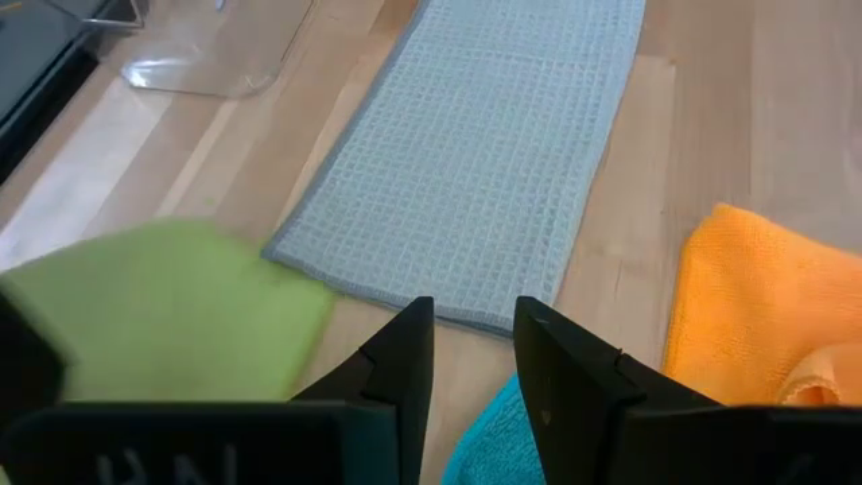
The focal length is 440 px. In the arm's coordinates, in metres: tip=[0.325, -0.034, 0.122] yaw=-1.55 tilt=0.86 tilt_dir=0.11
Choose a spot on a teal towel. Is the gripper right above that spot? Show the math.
Teal towel: pixel (494, 458)
Going straight down, the gripper lands at: (482, 406)
Error right in the picture ≈ 0.004 m
Error up in the picture ≈ -0.024 m
Picture right, in the arm's axes = (cos(yaw), sin(yaw)) = (cos(-1.55), sin(-1.55)) = (0.021, -1.000)
Picture up, in the arm's axes = (-sin(yaw), cos(yaw)) = (1.000, 0.021)
Move = error right × picture right + error up × picture up = 0.004 × (0.021, -1.000) + (-0.024) × (1.000, 0.021) = (-0.024, -0.005) m
Goal = tip + move = (0.325, -0.034) + (-0.024, -0.005) = (0.301, -0.039) m
Distance to move = √((-0.024)² + (-0.005)²) = 0.025 m
Lined up (within 0.02 m)? 0.025 ≥ 0.02, so no
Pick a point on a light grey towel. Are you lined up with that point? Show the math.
Light grey towel: pixel (438, 213)
Going straight down, the gripper lands at: (482, 406)
Error right in the picture ≈ -0.022 m
Error up in the picture ≈ 0.116 m
Picture right, in the arm's axes = (cos(yaw), sin(yaw)) = (cos(-1.55), sin(-1.55)) = (0.021, -1.000)
Picture up, in the arm's axes = (-sin(yaw), cos(yaw)) = (1.000, 0.021)
Move = error right × picture right + error up × picture up = -0.022 × (0.021, -1.000) + 0.116 × (1.000, 0.021) = (0.116, 0.024) m
Goal = tip + move = (0.325, -0.034) + (0.116, 0.024) = (0.441, -0.010) m
Distance to move = √(0.116² + 0.024²) = 0.118 m
Lined up (within 0.02 m)? 0.118 ≥ 0.02, so no
